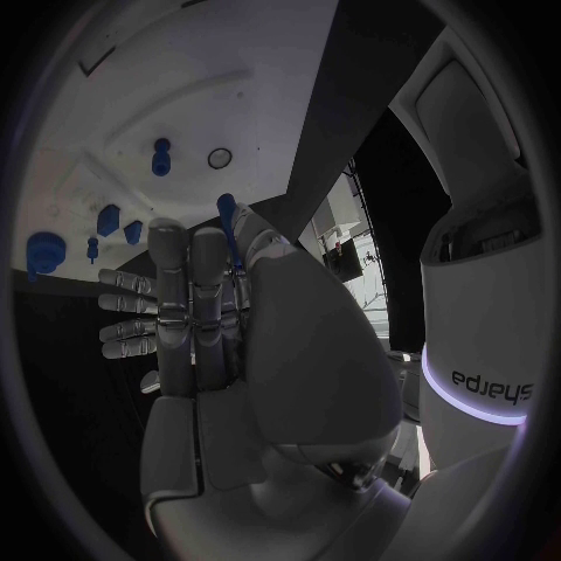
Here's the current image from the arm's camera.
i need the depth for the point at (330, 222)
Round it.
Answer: approx. 59 inches
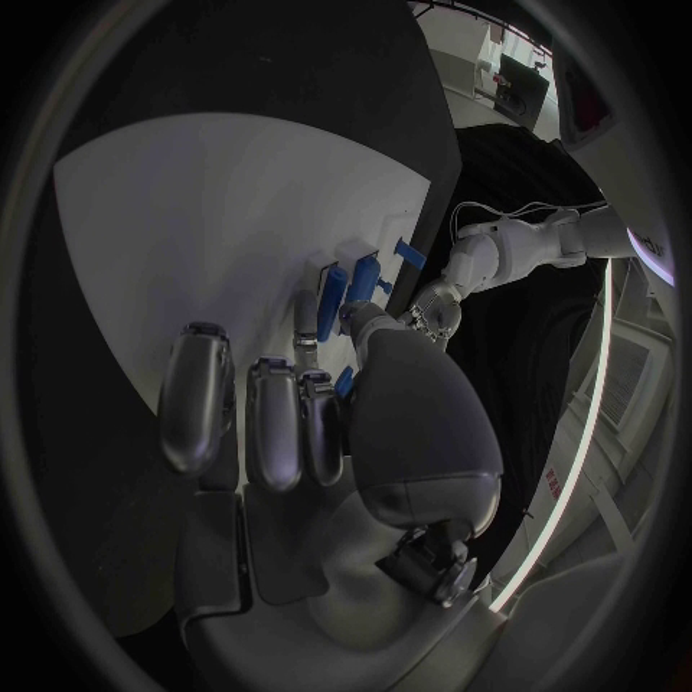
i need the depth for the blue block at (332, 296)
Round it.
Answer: approx. 5 inches
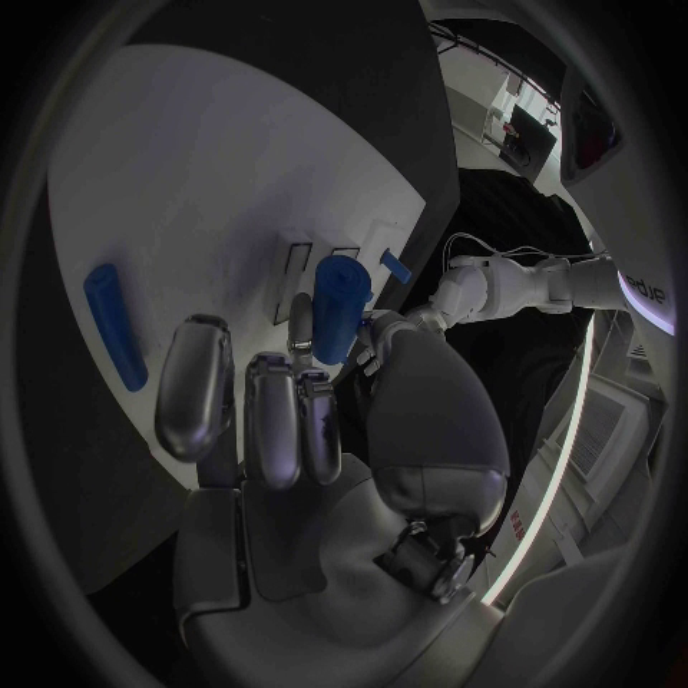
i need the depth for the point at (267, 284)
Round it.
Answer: approx. 5 inches
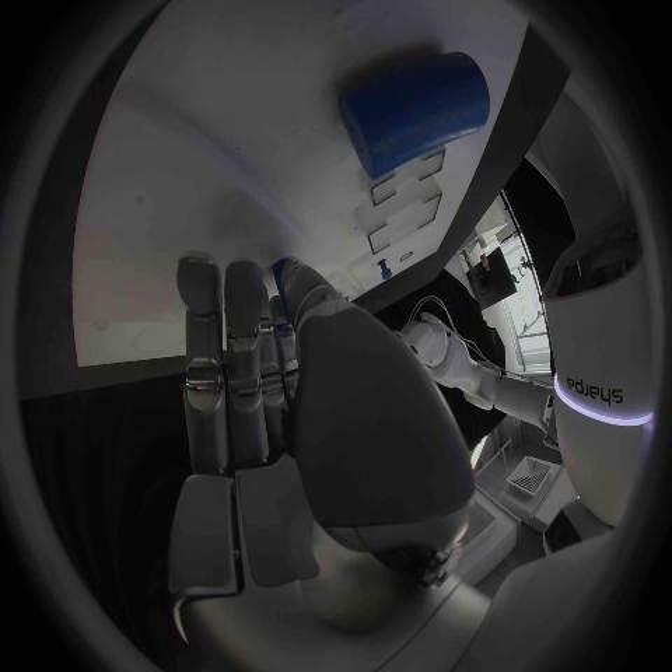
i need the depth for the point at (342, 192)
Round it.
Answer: approx. 4 inches
